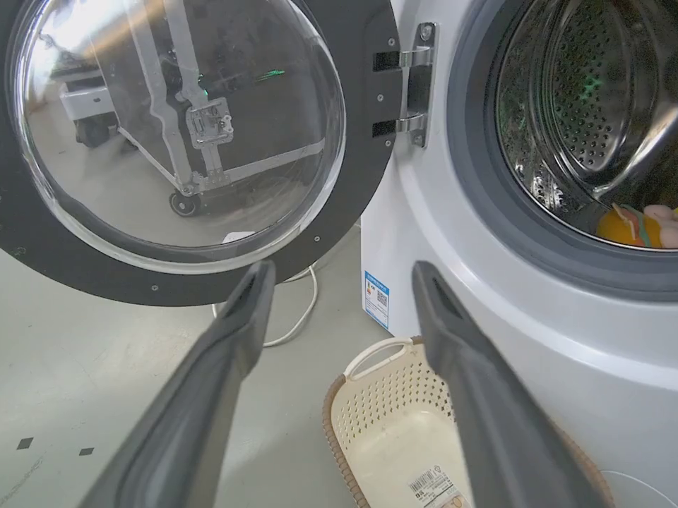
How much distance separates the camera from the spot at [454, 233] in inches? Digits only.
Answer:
18.2
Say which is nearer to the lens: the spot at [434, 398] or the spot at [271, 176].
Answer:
spot at [271, 176]
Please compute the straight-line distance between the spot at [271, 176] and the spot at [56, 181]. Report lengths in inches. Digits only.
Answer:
7.5
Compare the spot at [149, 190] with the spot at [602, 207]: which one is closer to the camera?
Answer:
spot at [149, 190]
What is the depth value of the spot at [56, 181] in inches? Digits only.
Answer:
11.7
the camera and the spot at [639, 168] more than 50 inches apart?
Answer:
no
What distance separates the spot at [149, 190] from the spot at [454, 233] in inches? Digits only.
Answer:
14.3
